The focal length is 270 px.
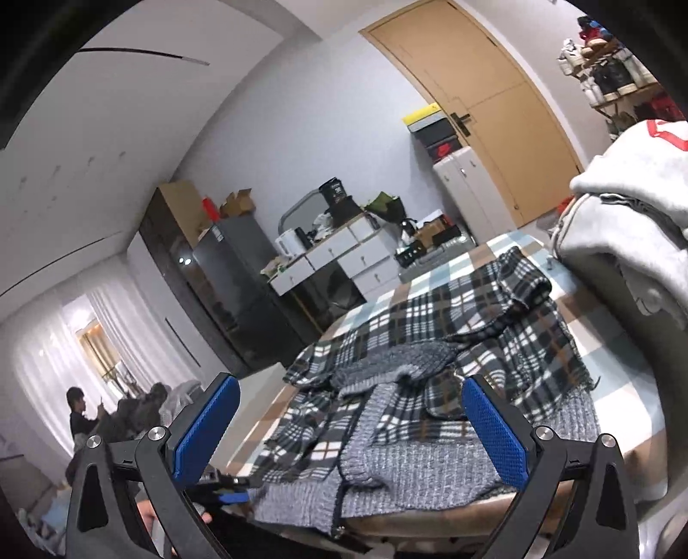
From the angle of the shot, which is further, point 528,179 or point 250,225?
point 250,225

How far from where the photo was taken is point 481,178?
133.8 cm

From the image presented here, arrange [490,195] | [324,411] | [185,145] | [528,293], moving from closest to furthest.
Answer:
[528,293]
[324,411]
[490,195]
[185,145]

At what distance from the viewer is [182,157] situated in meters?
2.297

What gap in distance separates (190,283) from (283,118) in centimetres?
190.8

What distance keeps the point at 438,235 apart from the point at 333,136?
1.247 metres

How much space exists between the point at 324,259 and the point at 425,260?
0.744m

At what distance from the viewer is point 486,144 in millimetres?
1543

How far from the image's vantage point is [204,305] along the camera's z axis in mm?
2550

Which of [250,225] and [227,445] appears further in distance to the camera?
[250,225]

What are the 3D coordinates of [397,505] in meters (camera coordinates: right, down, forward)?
(0.042, 0.191, 0.184)

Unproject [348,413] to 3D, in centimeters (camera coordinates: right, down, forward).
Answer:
(-0.5, 17.3, 36.9)

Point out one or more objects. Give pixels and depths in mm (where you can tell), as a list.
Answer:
- dark fridge (232, 275): 2265 mm
- wooden door (482, 108): 1413 mm
- seated person (80, 413)

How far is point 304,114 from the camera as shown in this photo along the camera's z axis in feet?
6.115

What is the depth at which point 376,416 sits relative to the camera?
0.282 metres

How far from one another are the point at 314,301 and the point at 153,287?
2132 mm

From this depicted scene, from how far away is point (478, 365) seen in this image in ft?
0.894

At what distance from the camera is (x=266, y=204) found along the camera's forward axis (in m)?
2.364
